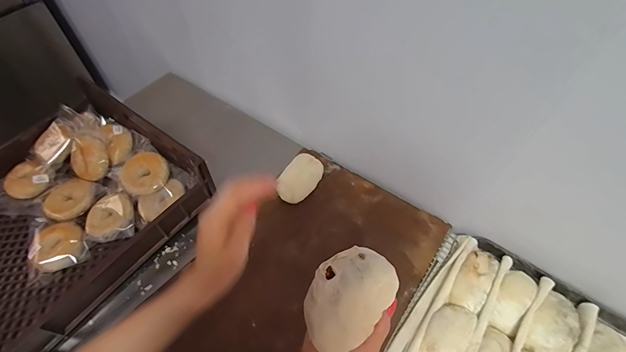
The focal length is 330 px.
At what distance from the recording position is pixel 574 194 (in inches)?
29.95

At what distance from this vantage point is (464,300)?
25.08 inches

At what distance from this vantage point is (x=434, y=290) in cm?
66.7

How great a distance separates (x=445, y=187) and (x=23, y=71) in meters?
1.49

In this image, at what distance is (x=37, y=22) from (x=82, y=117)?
657mm

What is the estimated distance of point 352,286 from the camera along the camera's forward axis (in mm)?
341

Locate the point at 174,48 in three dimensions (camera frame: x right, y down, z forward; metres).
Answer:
(-0.552, -0.507, 1.291)

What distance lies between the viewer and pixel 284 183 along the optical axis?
76.8 cm

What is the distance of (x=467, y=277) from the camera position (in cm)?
66.1

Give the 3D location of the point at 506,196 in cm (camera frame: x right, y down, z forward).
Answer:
(47.4, 5.1, 83.2)

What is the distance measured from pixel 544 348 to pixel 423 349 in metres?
0.21

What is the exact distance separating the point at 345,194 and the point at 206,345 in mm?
427

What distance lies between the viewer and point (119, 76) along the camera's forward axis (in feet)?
4.54

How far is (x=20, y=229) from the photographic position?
0.69 m

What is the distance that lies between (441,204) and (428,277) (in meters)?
0.22

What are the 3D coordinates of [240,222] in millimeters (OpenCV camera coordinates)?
(-73, 47, 328)

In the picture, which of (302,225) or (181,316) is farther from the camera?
(302,225)

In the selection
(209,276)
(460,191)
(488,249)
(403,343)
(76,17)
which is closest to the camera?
(209,276)

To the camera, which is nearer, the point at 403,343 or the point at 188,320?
the point at 188,320

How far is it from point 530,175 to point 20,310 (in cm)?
111.1

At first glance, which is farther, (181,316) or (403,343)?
(403,343)

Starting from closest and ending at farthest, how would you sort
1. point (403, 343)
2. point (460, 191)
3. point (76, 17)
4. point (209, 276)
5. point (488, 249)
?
1. point (209, 276)
2. point (403, 343)
3. point (488, 249)
4. point (460, 191)
5. point (76, 17)

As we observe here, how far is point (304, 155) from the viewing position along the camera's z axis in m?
0.82
